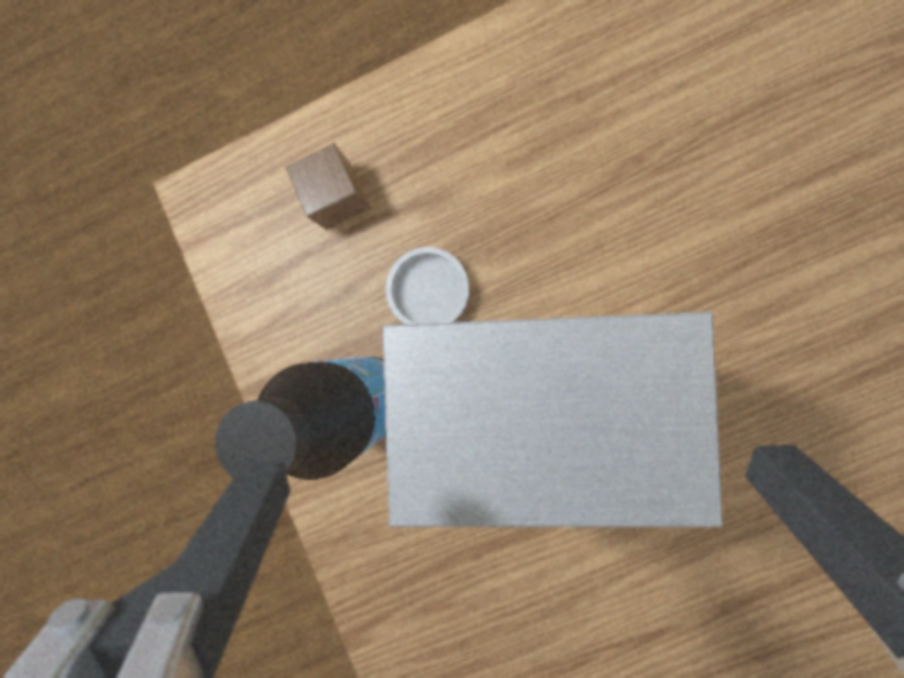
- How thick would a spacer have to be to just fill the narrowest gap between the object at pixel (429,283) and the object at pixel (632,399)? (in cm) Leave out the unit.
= 0.4
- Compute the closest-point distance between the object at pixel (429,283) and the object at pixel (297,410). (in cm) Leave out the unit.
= 2.8
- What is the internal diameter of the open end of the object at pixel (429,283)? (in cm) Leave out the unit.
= 4.8
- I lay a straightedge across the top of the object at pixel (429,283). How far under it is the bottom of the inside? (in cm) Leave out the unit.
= 1.1
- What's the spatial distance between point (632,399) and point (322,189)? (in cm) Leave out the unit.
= 22.6
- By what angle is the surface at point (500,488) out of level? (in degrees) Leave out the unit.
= 0
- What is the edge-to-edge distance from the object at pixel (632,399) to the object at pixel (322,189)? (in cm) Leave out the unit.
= 10.0
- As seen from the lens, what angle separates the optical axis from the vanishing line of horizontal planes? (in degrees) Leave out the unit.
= 85
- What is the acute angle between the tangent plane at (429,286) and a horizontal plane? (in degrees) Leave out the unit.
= 0
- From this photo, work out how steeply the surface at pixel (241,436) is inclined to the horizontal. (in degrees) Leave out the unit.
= 0
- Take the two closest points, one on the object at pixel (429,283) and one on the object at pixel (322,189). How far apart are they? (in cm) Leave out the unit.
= 4.3
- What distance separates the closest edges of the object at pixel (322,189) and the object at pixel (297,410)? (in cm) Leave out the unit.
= 9.2
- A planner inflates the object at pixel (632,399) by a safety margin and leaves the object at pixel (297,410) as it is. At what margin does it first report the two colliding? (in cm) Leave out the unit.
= 2.2
